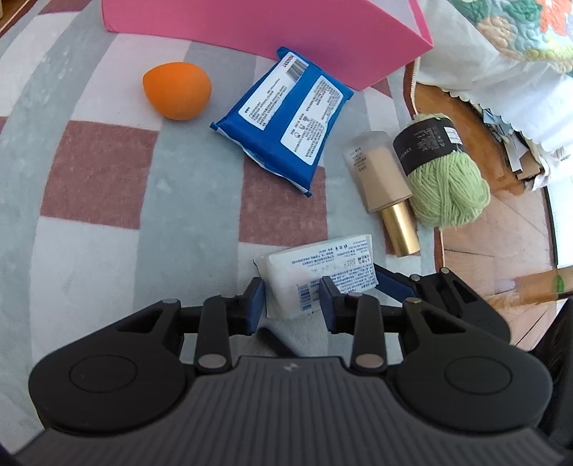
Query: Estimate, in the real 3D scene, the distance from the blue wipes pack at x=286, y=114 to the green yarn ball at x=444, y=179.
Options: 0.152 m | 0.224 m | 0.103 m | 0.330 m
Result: 0.152 m
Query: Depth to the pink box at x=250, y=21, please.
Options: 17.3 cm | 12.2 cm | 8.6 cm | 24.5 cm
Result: 17.3 cm
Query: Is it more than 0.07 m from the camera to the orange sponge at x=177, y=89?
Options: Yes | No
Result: Yes
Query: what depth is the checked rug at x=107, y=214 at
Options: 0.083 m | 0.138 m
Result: 0.138 m
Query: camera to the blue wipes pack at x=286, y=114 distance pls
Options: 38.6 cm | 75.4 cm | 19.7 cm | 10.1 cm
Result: 19.7 cm
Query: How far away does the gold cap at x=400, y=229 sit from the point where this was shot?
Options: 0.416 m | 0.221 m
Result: 0.221 m
